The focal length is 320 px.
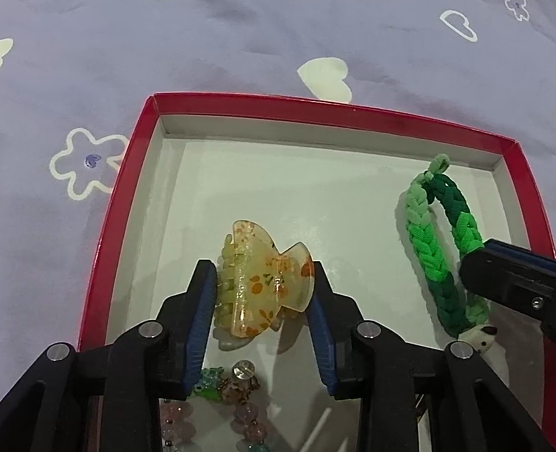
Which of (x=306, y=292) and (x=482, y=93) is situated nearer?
(x=306, y=292)

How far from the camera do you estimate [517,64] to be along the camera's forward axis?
0.197 meters

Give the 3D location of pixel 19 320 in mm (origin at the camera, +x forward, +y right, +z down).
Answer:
(100, -111, 46)

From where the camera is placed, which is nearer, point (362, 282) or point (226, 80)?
point (362, 282)

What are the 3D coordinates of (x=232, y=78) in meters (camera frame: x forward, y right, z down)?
(0.163, -0.025, -0.082)

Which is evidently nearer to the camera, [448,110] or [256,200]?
[256,200]

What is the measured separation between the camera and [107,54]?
0.151 m

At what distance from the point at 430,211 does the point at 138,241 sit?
0.141 meters

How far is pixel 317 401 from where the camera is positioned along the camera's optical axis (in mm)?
113

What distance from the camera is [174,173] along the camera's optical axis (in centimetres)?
14.2

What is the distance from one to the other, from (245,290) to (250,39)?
0.498 feet

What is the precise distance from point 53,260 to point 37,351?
4.2cm

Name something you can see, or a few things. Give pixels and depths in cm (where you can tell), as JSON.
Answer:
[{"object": "red box", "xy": [110, 243], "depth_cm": 10.7}, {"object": "pastel beaded bracelet", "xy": [255, 432]}]

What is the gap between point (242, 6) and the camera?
0.564 ft

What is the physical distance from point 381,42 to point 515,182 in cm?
12.8

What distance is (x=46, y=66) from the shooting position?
0.462 ft

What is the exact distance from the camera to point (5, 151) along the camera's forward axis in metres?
0.122

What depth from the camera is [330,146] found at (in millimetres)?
157
